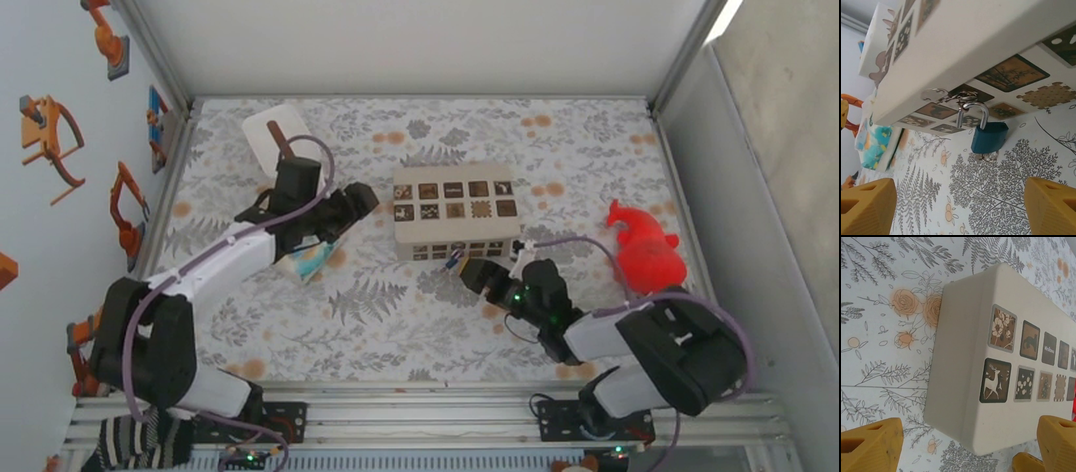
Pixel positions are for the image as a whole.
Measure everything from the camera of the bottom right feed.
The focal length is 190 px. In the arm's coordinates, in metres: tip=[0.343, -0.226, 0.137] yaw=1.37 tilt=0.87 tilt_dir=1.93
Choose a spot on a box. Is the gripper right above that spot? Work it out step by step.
Box: at (958, 354)
Where the gripper would land: (876, 389)
Offset right in the picture ≈ 0.061 m
Offset up in the picture ≈ 0.032 m
Picture right, in the arm's axes = (cos(yaw), sin(yaw)) = (cos(1.37), sin(1.37)) = (0.199, 0.980)
Picture up, in the arm's axes = (-sin(yaw), cos(yaw)) = (-0.980, 0.199)
Move = offset right × picture right + offset up × picture up = 0.061 × (0.199, 0.980) + 0.032 × (-0.980, 0.199) = (-0.019, 0.066) m
Target = tip + move = (0.343, -0.226) + (-0.019, 0.066) = (0.324, -0.160) m
Length of the move = √((-0.019)² + 0.066²) = 0.069 m
Lined up (within 0.02 m)? 0.069 ≥ 0.02, so no
